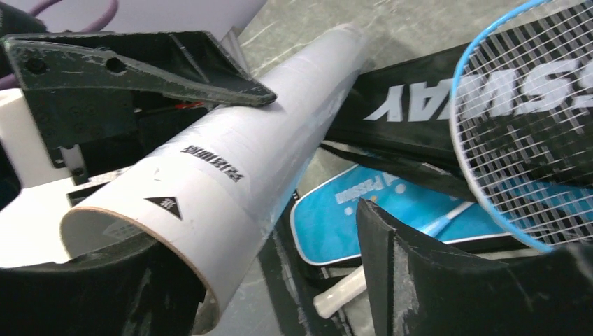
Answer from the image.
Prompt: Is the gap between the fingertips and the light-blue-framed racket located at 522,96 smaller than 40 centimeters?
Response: yes

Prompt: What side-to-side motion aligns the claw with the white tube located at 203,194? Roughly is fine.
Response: Just about 3 centimeters to the left.

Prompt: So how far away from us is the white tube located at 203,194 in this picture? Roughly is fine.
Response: The depth is 11 centimeters.

